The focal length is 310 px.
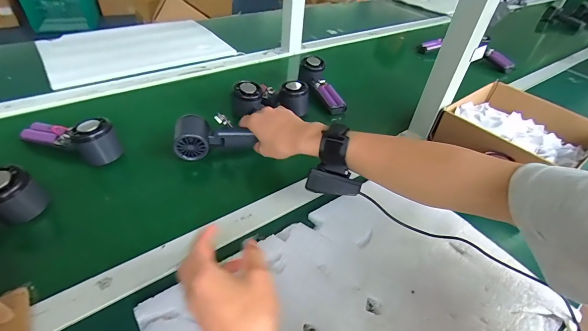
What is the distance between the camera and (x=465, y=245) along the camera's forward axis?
39.8 cm

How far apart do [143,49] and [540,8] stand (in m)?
2.109

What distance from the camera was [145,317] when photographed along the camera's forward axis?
30.5cm

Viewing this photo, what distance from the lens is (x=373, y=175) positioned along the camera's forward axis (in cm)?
39.0

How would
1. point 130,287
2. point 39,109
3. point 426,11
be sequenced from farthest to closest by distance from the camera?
point 426,11 → point 39,109 → point 130,287

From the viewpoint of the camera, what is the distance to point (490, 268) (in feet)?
1.246

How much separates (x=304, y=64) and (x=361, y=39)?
391mm

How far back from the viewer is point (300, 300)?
0.338 metres

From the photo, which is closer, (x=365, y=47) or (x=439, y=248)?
(x=439, y=248)

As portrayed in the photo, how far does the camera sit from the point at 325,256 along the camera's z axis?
1.235ft

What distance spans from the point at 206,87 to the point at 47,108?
0.298 meters

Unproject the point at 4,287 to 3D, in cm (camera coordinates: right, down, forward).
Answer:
(-36.5, 15.3, 39.0)

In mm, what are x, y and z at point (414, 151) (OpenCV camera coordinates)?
(137, -16, 353)

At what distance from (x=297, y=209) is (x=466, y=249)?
224mm

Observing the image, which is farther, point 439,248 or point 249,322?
point 439,248

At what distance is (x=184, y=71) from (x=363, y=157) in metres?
0.524

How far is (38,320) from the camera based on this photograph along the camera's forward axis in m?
0.301

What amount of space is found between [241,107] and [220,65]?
22.6 cm

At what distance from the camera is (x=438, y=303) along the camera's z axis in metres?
0.346

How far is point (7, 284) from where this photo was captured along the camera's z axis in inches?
15.45

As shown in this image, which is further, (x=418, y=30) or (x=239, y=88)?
(x=418, y=30)

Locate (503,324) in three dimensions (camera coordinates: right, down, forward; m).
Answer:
(0.224, 0.169, 0.331)

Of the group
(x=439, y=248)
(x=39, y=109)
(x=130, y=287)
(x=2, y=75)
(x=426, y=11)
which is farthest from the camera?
(x=426, y=11)
